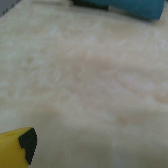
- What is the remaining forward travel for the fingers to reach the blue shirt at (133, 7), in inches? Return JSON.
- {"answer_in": 7.6}
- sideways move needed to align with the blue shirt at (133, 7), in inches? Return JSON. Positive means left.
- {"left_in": -1.9}
